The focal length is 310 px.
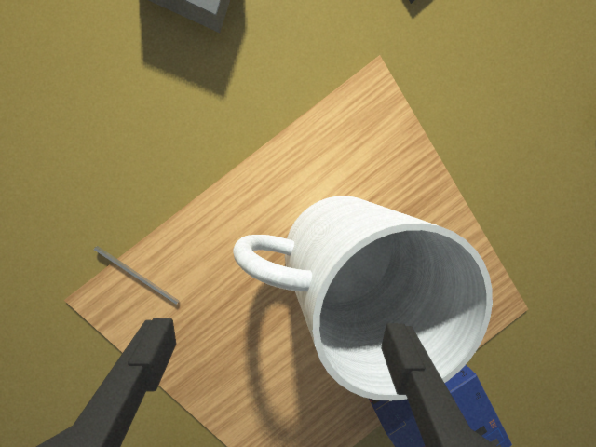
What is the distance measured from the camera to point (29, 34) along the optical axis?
0.592ft

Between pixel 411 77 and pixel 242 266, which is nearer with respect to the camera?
pixel 242 266

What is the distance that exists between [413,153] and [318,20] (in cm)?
11.1

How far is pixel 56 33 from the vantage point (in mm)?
182

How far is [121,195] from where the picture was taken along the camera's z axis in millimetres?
206

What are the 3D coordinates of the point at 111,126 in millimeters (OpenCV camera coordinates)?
(-118, -61, 197)

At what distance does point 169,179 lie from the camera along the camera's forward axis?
0.683 ft

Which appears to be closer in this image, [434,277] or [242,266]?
[242,266]

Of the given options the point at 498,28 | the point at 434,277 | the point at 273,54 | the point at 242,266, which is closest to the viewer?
the point at 242,266

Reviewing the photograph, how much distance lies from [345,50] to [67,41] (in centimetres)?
17.1

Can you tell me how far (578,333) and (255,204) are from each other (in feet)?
1.065

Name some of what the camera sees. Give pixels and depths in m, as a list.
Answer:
- mug (376, 288): 0.238 m

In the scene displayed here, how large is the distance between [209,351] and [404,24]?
272mm

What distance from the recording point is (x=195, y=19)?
7.39 inches

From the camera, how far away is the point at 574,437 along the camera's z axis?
1.048 ft

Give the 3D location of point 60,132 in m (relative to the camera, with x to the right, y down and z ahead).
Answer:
(-0.147, -0.056, 0.193)

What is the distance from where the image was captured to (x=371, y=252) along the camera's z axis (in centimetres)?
23.5

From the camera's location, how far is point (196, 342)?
0.760ft
